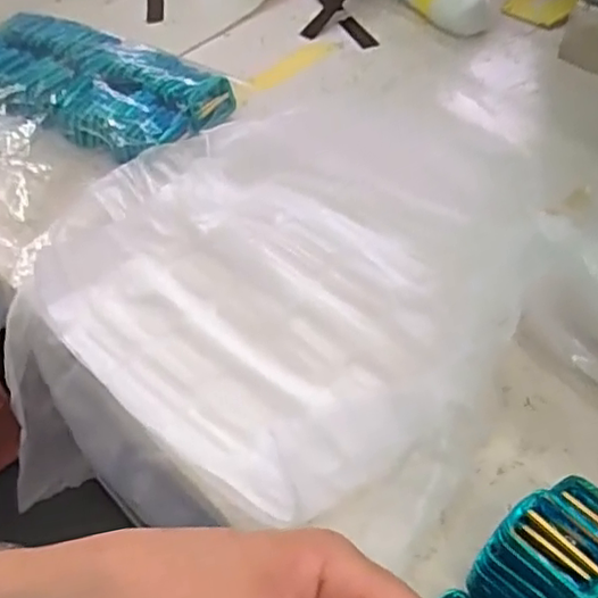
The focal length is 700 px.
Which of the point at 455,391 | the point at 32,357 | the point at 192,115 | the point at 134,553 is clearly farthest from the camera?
the point at 192,115

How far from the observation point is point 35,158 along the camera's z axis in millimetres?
532

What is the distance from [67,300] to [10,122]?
20.1 cm

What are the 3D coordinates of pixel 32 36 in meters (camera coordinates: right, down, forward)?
(-0.223, -0.218, 0.595)

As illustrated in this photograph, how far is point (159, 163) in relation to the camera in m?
0.503

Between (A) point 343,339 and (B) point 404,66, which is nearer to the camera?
(A) point 343,339

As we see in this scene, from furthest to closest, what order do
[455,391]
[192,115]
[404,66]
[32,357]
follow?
[404,66]
[192,115]
[32,357]
[455,391]

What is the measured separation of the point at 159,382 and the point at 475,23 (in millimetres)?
440

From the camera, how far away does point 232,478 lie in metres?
0.352

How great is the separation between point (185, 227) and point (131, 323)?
3.09 inches

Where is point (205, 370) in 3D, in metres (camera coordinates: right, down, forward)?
(-0.054, 0.041, 0.399)

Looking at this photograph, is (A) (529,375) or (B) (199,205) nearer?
(A) (529,375)

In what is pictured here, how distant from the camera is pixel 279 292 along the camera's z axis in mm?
419

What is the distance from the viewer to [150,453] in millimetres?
375

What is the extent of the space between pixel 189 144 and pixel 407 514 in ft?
1.039

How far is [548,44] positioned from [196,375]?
0.438 metres

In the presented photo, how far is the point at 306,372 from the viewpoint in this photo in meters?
0.394

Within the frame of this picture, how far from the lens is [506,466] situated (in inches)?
14.26

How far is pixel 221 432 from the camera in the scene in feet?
1.222

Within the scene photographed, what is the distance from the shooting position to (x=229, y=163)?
501mm

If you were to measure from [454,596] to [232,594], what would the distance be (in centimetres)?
14.3

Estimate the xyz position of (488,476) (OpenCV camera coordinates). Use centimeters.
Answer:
(9.9, 9.3, 35.9)
